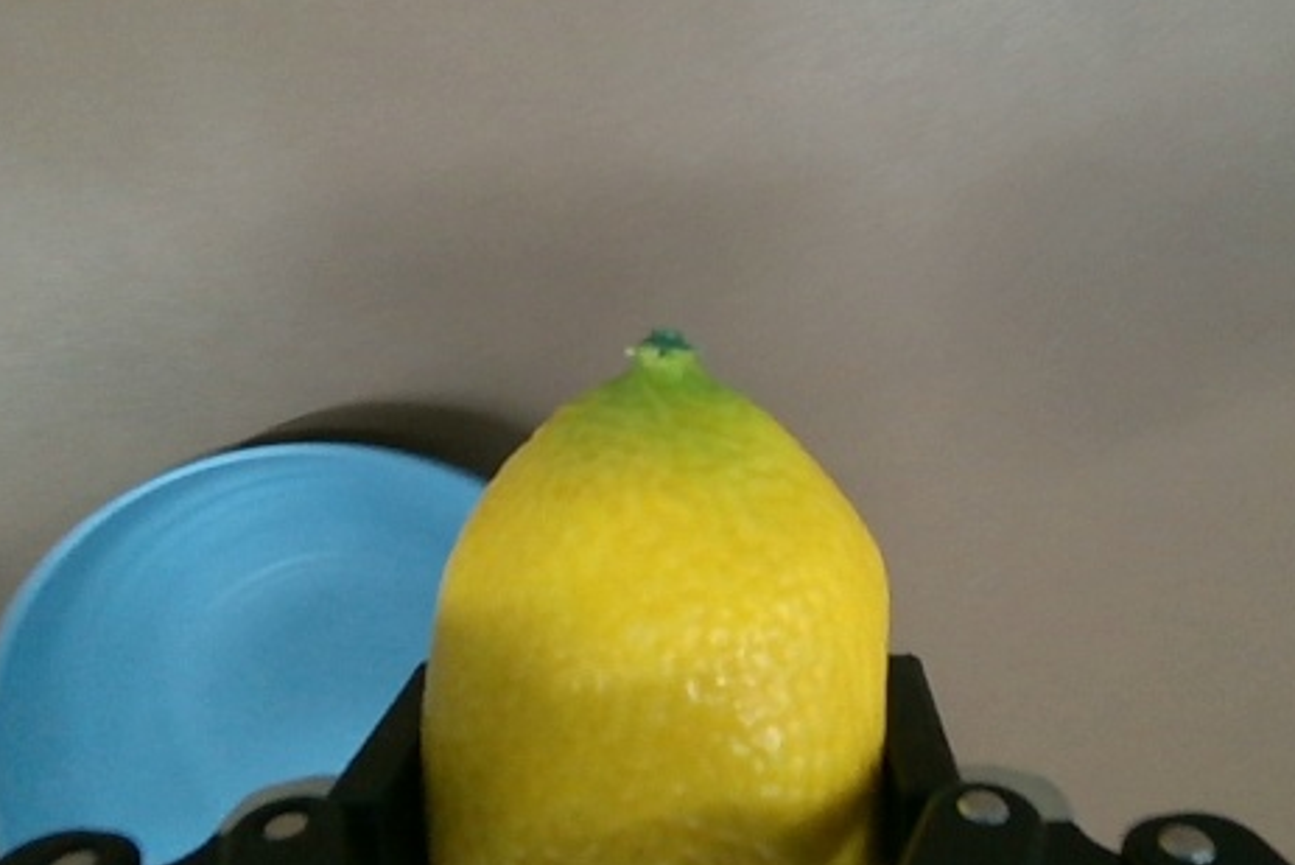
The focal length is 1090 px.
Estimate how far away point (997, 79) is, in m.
0.306
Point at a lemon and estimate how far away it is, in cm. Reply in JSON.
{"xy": [661, 656], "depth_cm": 11.5}
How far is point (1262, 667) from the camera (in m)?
0.338
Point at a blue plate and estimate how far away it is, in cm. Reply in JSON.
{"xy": [208, 648], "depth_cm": 32.6}
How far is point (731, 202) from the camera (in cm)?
31.1
